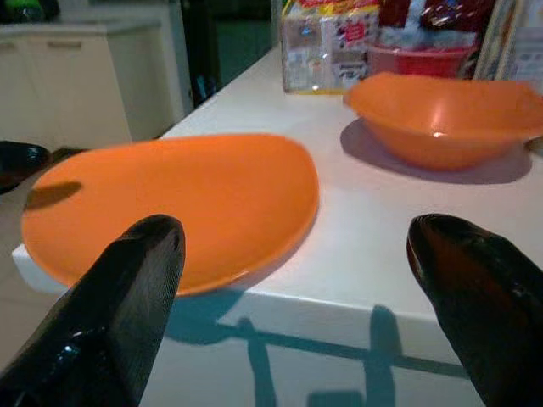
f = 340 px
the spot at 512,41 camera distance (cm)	39
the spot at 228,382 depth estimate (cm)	28
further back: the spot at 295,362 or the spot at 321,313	spot at 295,362
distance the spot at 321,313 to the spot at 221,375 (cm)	14
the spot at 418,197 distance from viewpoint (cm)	28
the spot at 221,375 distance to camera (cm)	28
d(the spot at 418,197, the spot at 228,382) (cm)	22
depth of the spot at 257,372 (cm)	26
